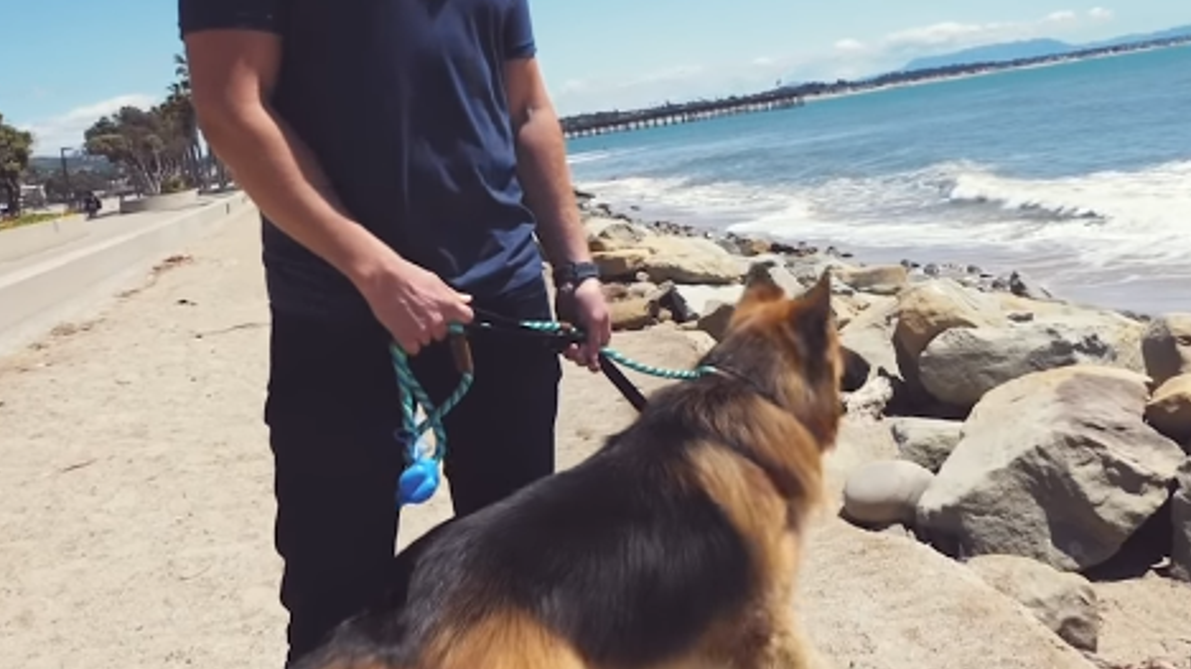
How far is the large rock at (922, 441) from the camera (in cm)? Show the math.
Edge pixels: (890, 431), (963, 431)
Real size ≈ 37.7 cm
Apparent size = 963 - 890 = 73 px
Focal length ≈ 1060 px
Distance from the camera = focal length × real size / apparent size = 1060 × 37.7 / 73 = 547.4 cm
